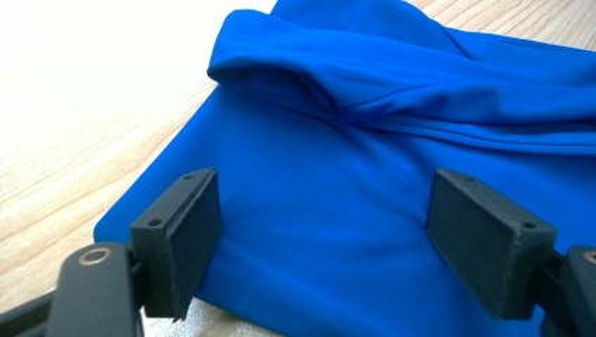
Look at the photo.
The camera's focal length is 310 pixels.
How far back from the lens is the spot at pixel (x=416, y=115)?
Roughly 10.4 cm.

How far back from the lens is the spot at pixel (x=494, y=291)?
Roughly 6.6 cm.

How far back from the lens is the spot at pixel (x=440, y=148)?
Roughly 10.2 cm.

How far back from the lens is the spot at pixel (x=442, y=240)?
Roughly 8.4 cm.

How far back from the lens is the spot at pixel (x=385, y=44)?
Roughly 11.1 cm.

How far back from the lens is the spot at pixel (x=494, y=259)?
Roughly 6.6 cm.

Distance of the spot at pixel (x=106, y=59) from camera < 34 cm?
yes

